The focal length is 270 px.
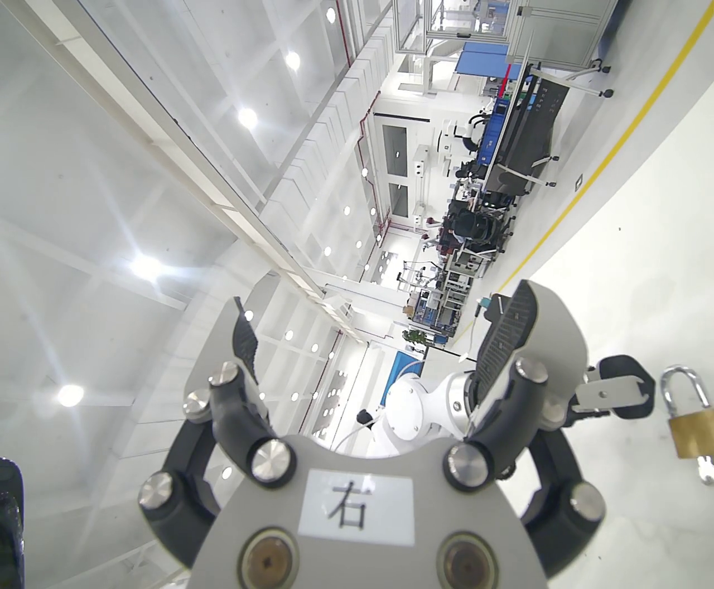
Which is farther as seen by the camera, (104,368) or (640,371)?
(104,368)

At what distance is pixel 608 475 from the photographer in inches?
10.86

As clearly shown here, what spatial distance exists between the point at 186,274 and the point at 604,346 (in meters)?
4.40

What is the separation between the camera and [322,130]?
4801 mm

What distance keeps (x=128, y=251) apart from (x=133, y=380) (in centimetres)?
177.3

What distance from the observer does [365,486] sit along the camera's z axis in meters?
0.06

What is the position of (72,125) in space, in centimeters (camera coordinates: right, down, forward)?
(-268.2, -144.4, 226.0)

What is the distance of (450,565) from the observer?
0.05 meters

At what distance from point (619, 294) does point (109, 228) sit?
3.95m

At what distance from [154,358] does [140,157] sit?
2.59 metres

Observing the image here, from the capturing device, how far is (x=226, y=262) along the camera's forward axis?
4051mm

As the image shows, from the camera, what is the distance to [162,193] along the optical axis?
3.27 m

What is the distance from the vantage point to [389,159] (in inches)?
283.36

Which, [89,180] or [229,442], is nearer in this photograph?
[229,442]

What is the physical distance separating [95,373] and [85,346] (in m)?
0.39

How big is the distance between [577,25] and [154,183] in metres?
4.57

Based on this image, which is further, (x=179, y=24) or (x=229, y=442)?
(x=179, y=24)

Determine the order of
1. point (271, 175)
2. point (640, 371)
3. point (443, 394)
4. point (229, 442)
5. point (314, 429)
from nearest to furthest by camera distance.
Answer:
point (229, 442)
point (640, 371)
point (443, 394)
point (271, 175)
point (314, 429)

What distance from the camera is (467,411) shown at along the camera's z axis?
0.34 m

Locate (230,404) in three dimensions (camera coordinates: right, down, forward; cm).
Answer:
(-3.9, 3.9, 8.2)

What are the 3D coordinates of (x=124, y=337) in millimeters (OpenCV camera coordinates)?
(-2901, 735, 3190)

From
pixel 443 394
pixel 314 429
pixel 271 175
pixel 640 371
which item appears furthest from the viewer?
pixel 314 429

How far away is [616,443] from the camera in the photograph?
0.28m
